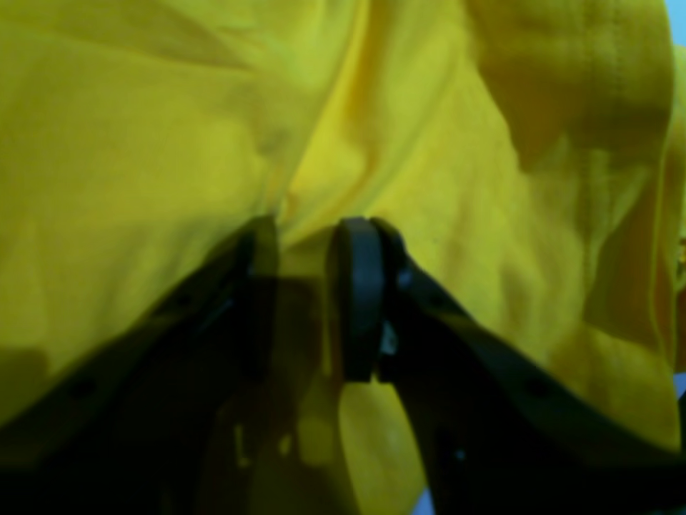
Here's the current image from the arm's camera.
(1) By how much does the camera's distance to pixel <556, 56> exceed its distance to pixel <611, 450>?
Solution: 0.101 m
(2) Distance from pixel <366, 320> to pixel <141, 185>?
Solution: 0.073 m
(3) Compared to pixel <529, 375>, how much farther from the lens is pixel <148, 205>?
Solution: 0.042 m
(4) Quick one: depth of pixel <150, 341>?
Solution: 0.067 m
